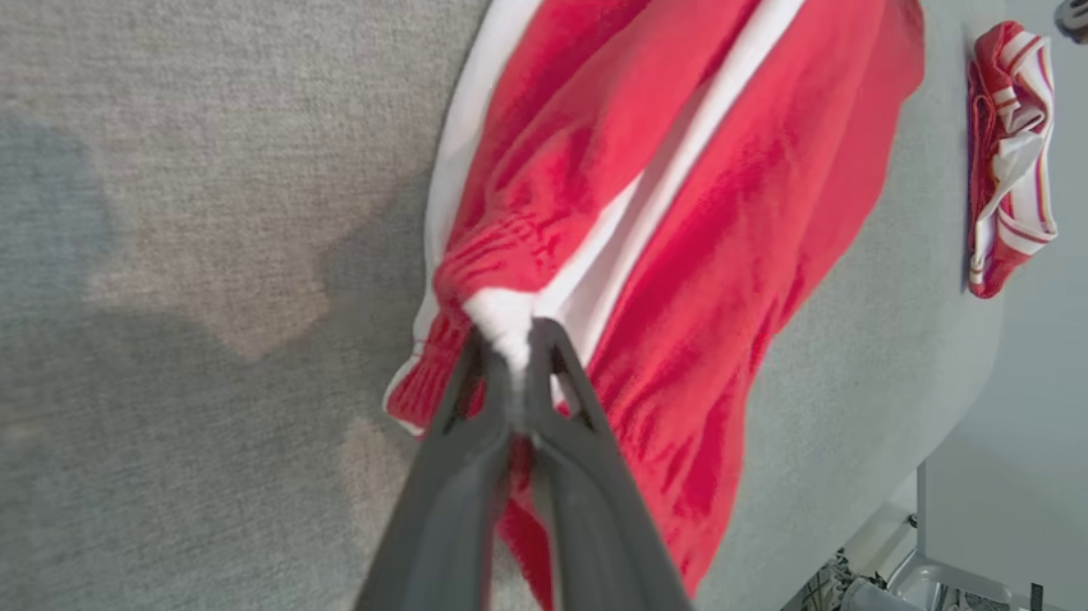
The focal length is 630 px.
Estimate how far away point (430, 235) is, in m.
0.157
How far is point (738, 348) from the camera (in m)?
0.180
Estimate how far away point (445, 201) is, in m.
0.159
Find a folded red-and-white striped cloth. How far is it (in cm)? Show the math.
Position in the image: (1013, 154)
Edges: (1011, 22), (1011, 275)
Span in the image = 275 - 22 = 253 px
Actual span ≈ 18.3 cm
Depth = focal length * actual span / span in the image = 630 * 18.3 / 253 = 45.6 cm
